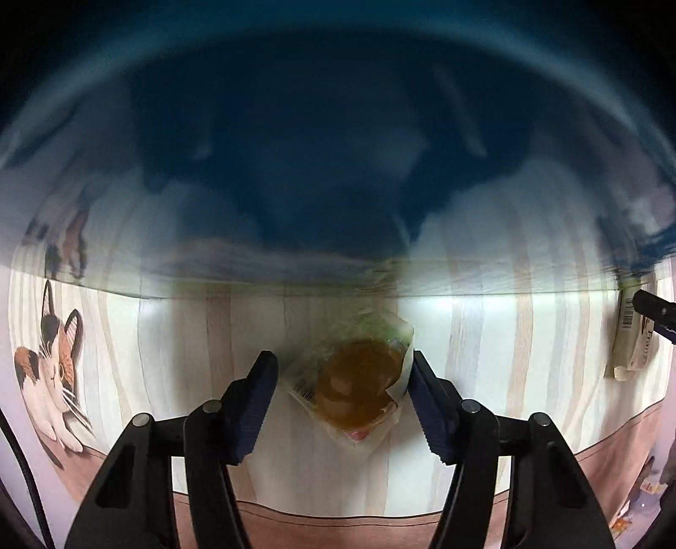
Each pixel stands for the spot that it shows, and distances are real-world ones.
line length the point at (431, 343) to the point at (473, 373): 2.7 cm
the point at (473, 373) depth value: 10.4 cm
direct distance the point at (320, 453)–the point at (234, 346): 6.5 cm
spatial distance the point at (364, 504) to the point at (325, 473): 3.3 cm
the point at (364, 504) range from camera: 10.4 cm
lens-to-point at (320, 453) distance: 10.5 cm
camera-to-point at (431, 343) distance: 10.7 cm
